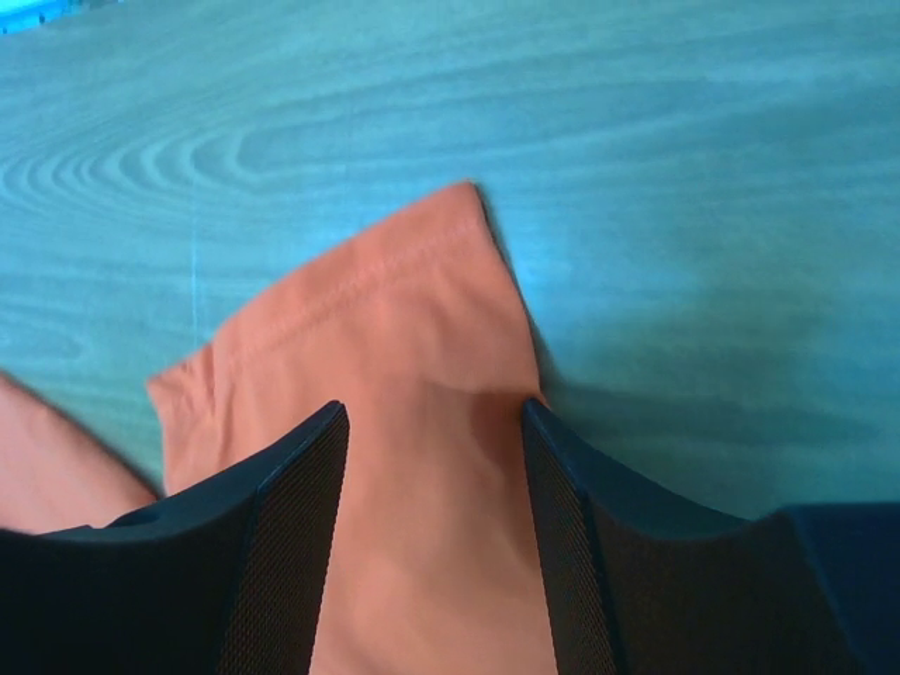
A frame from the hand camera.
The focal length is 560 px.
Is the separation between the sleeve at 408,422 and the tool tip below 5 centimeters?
Yes.
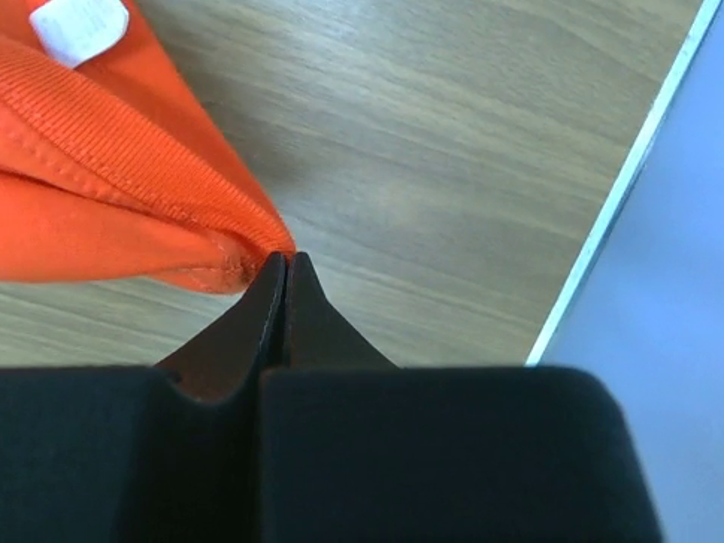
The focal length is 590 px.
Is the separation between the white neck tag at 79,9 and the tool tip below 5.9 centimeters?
No.
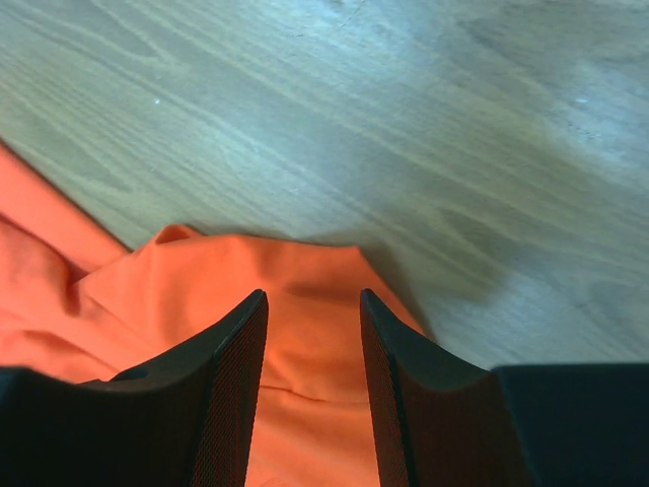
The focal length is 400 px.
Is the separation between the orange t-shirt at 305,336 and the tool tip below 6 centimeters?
Yes.
